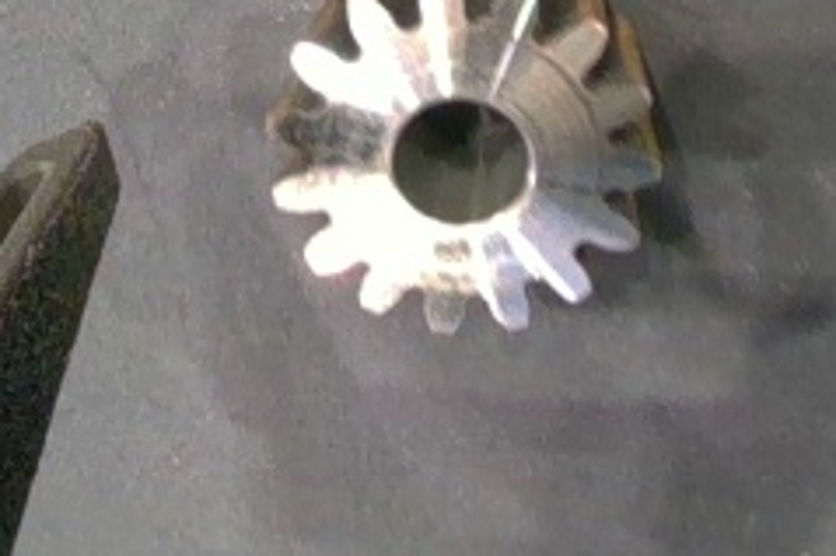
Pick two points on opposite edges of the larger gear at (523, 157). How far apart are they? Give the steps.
Real size ≈ 4.0 cm
Opposite edges: (289, 136), (658, 170)
Size in the image = sqrt((658 - 289)^2 + (170 - 136)^2) = 371 px
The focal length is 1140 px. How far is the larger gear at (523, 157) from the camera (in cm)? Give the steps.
Depth = focal length * real size / size in the image = 1140 * 4.0 / 371 = 12.3 cm
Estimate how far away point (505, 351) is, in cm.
16.2
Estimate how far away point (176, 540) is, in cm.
18.1
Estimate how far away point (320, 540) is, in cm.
17.9
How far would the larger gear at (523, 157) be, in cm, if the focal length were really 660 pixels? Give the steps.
Depth = focal length * real size / size in the image = 660 * 4.0 / 371 = 7.1 cm
